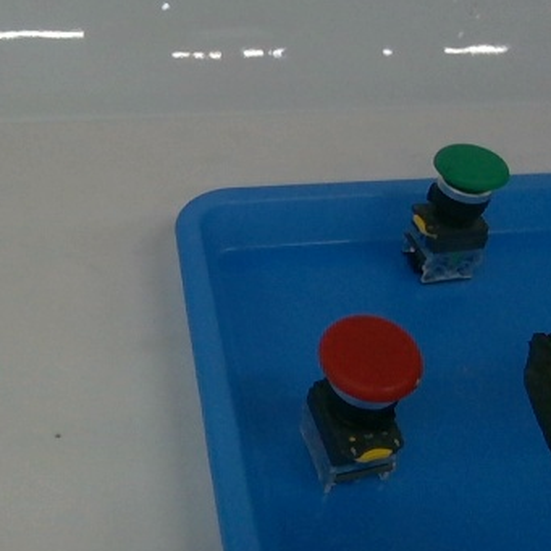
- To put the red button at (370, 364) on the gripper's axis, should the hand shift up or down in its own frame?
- Down
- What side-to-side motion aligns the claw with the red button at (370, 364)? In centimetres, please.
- 5.2cm to the right
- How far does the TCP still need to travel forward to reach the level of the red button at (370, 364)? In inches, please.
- Roughly 4.0in
